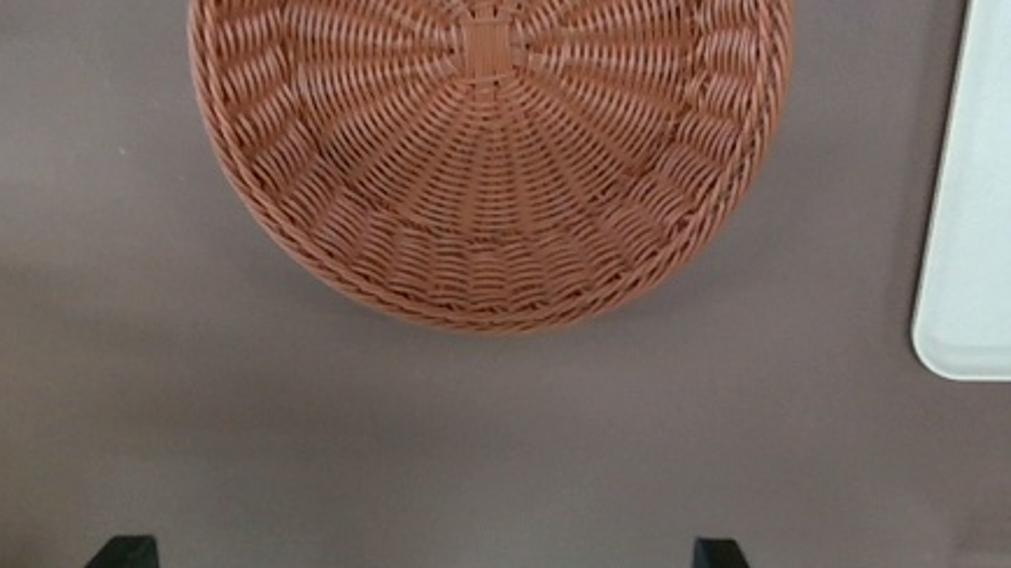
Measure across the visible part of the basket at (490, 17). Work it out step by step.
True size ~ 28.7 cm
Opposite edges: (192, 25), (788, 25)
Size in the image = 788 - 192 = 596 px
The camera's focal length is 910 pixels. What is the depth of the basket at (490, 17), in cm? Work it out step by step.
Distance from the camera = focal length * true size / size in the image = 910 * 28.7 / 596 = 43.8 cm
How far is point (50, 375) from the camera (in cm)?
57.3
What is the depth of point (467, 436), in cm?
57.8
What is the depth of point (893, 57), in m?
0.488
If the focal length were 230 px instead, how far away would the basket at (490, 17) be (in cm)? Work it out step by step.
Distance from the camera = focal length * true size / size in the image = 230 * 28.7 / 596 = 11.1 cm
